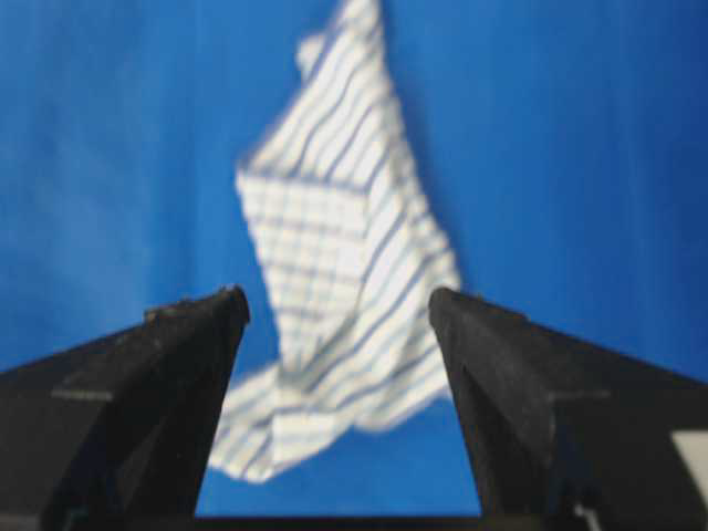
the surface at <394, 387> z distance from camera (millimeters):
414
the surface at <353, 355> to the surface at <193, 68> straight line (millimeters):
207
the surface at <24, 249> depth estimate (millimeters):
418
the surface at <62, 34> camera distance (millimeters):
450
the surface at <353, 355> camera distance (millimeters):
420
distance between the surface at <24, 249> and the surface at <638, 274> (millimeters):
374
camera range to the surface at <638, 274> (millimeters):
454
